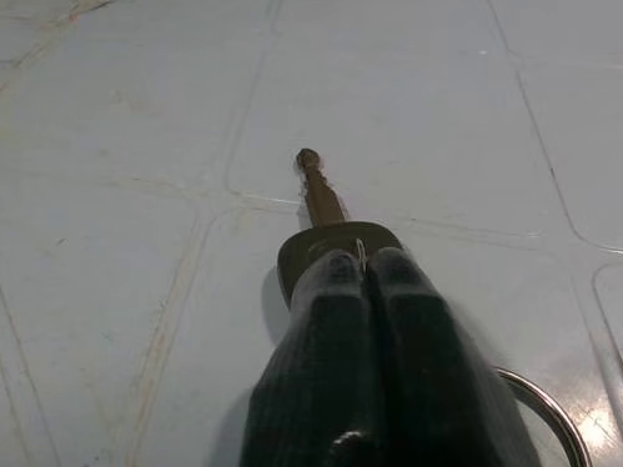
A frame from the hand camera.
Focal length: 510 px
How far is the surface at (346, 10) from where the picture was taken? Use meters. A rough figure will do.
around 0.24 m
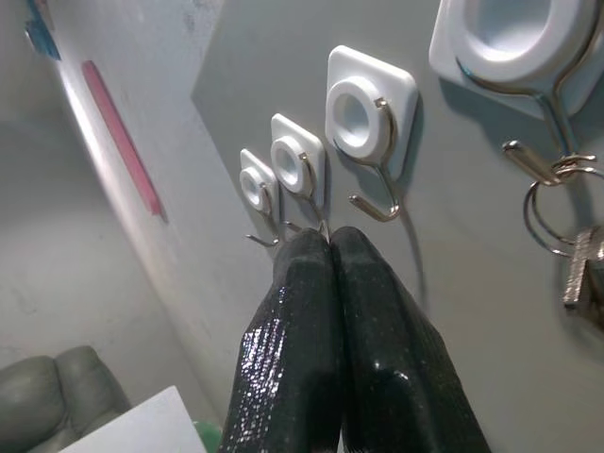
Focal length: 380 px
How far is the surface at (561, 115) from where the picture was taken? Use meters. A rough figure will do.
around 0.08 m
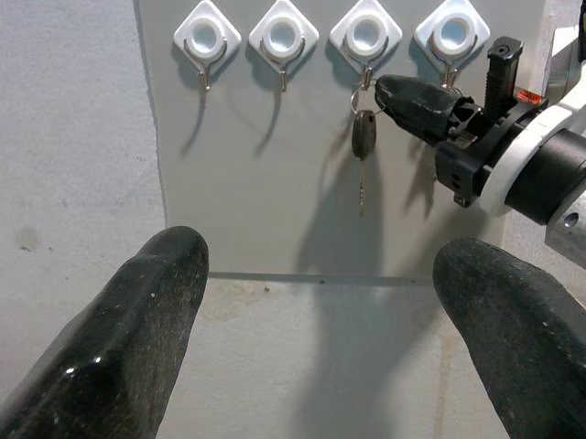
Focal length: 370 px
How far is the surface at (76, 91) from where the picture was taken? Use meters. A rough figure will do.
around 0.31 m
